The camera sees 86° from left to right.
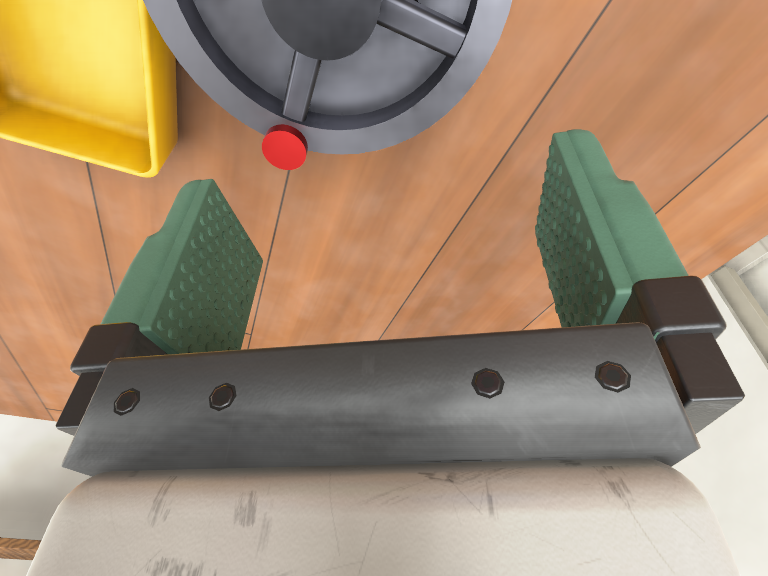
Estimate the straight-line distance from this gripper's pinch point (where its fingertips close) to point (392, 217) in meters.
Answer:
0.160

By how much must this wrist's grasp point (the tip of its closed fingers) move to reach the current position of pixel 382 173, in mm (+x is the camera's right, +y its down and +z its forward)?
(-1, -47, 131)

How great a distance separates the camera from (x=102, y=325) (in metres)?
0.090

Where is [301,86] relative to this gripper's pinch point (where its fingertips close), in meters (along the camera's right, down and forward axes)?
(-0.031, -0.051, 0.027)

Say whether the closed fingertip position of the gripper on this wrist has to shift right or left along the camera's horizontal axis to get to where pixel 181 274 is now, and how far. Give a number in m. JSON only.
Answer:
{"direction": "left", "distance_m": 0.050}

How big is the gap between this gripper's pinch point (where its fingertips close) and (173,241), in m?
0.060

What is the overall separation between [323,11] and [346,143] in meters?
0.052

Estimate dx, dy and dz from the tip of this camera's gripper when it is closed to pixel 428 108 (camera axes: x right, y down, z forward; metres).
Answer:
(0.017, -0.044, 0.031)

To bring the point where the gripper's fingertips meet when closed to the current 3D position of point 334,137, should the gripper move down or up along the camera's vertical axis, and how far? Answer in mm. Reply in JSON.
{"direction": "up", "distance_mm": 37}

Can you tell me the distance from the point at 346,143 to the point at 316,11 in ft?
0.171

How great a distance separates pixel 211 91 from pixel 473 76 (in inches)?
3.87

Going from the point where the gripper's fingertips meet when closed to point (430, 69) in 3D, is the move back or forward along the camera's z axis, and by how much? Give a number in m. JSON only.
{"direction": "forward", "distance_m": 0.031}

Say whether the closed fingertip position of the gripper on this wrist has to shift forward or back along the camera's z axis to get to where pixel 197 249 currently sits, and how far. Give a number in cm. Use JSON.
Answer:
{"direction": "back", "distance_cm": 1.9}

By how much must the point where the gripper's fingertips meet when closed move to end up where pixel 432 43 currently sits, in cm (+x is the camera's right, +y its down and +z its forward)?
(1.7, -6.0, 1.5)

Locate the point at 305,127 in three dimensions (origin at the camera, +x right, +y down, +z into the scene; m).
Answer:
(-0.032, -0.065, 0.167)

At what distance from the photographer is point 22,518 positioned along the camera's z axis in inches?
71.60

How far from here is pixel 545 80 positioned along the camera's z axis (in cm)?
21.4

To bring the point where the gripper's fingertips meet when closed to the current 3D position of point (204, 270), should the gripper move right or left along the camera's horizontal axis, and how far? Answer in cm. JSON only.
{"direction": "left", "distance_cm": 4.8}

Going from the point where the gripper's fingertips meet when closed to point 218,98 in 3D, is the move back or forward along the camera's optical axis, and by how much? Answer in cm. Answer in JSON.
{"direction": "forward", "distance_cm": 2.9}

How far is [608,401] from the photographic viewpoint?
5.8cm
